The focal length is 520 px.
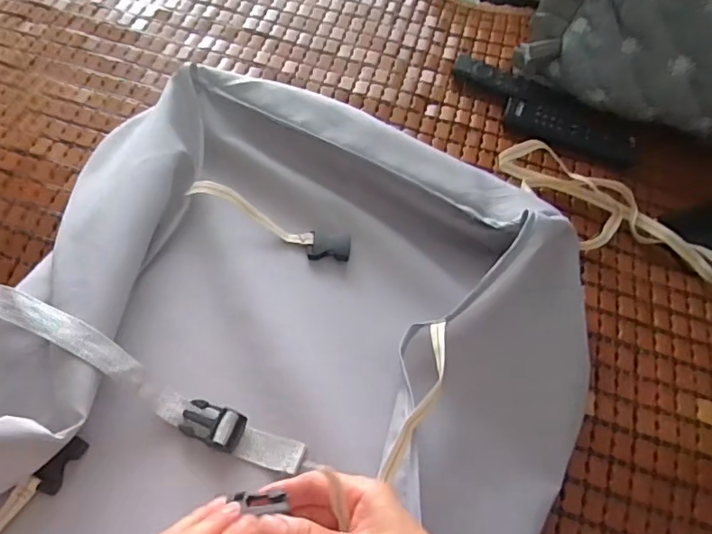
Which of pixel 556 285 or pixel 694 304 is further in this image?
pixel 694 304

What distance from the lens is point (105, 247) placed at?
41.5 cm

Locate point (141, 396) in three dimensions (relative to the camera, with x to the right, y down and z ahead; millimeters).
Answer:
(-163, 98, 377)

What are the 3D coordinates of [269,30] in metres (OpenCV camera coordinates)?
(-0.117, -0.311, 0.691)

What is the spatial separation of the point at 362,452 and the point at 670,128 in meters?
0.561

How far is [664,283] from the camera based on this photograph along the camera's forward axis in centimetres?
60.1

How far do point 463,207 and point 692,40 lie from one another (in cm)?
34.1

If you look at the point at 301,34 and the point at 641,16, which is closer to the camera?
the point at 641,16

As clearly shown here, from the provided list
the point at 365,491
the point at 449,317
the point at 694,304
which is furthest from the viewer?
the point at 694,304

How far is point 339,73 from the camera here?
2.225 ft

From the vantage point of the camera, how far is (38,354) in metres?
0.380

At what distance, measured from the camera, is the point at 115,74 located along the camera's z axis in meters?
0.620

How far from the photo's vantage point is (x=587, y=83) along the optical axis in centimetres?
67.9

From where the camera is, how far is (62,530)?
329mm

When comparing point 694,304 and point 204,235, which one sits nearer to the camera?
point 204,235

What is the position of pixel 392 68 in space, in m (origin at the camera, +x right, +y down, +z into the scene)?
(0.043, -0.256, 0.693)

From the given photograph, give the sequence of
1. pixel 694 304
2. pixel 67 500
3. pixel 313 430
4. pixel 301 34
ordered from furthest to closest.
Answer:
pixel 301 34
pixel 694 304
pixel 313 430
pixel 67 500

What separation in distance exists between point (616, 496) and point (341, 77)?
544 millimetres

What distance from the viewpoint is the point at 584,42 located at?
66.0 cm

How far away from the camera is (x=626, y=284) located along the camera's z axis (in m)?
0.583

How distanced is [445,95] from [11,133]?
1.695 feet

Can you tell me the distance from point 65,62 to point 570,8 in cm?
61.3

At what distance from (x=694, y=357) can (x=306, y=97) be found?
1.547 ft
